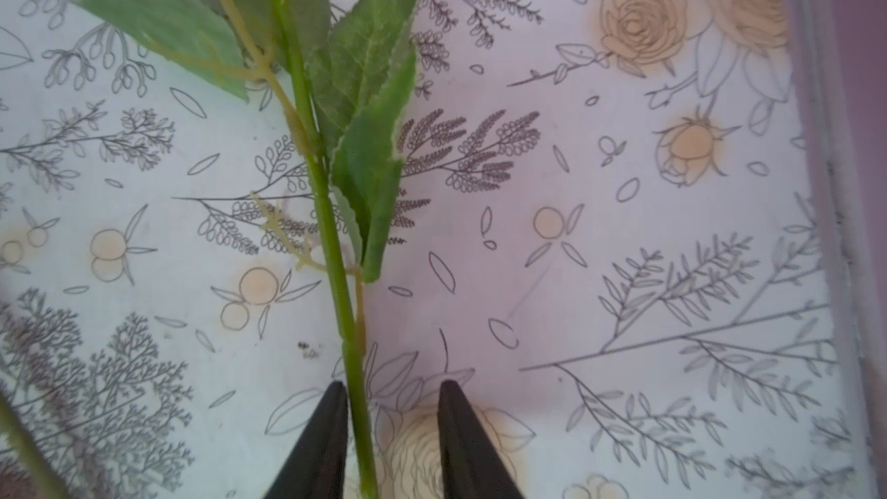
**Question:** distance camera the paper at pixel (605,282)
Report lengths in centimeters. Just the number.
**Answer:** 10.3

**Question:** pointing at the paper: required horizontal and vertical move
Report lengths in centimeters.
**Answer:** 6.5 right, 2.2 up

